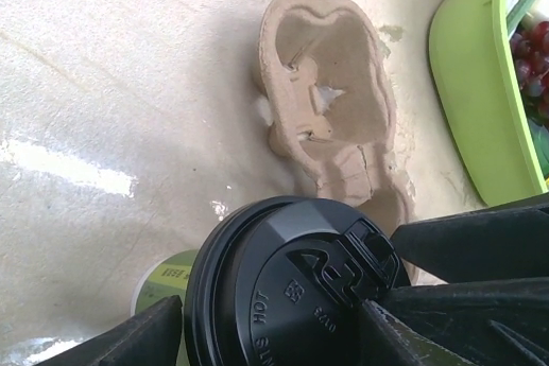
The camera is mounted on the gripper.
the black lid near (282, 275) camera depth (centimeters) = 12.9
